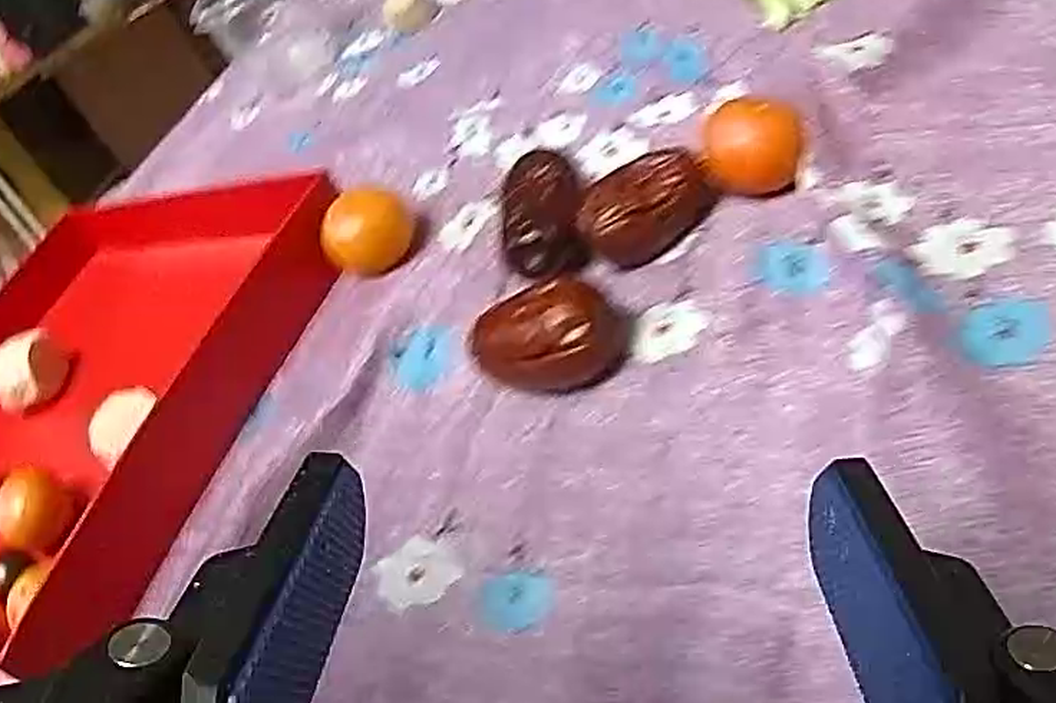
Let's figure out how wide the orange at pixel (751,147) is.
Around 0.031 m across.
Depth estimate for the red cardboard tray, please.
About 0.396 m from the camera.
